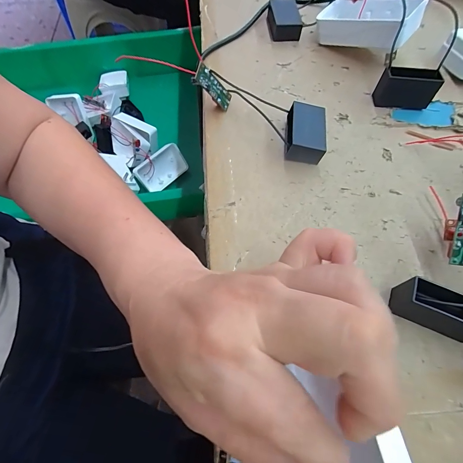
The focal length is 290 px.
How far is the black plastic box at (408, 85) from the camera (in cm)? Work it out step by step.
Edge pixels: (376, 86), (438, 90)
Physical span ≈ 5.8 cm
Span in the image = √((438 - 376)² + (90 - 86)²) = 62 px
Distance = focal length × physical span / span in the image = 290 × 5.8 / 62 = 27.1 cm
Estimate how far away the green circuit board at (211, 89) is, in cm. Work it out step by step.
Edge pixels: (196, 71), (229, 104)
Physical span ≈ 4.0 cm
Span in the image = √((229 - 196)² + (104 - 71)²) = 47 px
Distance = focal length × physical span / span in the image = 290 × 4.0 / 47 = 24.7 cm
